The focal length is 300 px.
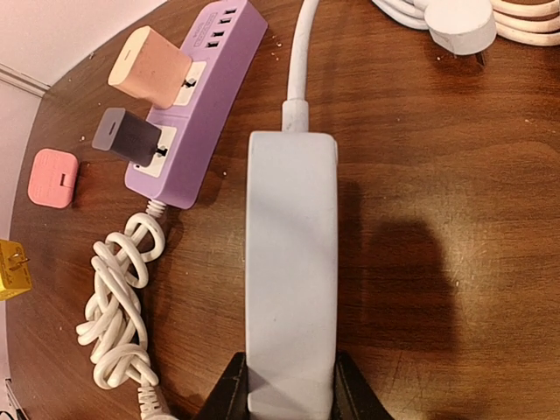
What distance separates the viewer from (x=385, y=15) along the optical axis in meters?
0.159

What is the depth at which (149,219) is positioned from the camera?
18.7 centimetres

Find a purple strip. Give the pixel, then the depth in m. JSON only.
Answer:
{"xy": [198, 105], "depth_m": 0.173}

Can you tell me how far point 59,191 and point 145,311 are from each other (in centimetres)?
19.5

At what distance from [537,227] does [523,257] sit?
1.6 cm

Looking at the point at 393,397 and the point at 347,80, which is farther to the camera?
the point at 347,80

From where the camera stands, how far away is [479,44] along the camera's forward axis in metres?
0.103

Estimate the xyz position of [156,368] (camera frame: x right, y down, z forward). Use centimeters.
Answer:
(-9.7, 12.2, 18.8)

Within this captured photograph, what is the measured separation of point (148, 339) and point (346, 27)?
0.872 feet

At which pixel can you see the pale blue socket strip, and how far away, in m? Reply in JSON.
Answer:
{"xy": [289, 262], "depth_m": 0.082}

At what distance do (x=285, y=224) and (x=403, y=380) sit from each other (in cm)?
10.4

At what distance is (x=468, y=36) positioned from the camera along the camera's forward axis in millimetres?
101

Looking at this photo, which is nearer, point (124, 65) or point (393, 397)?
point (393, 397)

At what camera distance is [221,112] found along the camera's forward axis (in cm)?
19.1

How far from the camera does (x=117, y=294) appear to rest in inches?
6.80

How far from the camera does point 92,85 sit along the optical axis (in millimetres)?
336

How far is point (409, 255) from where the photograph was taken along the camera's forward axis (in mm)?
131

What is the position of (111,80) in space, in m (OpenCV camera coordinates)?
(-0.109, -0.081, 0.154)
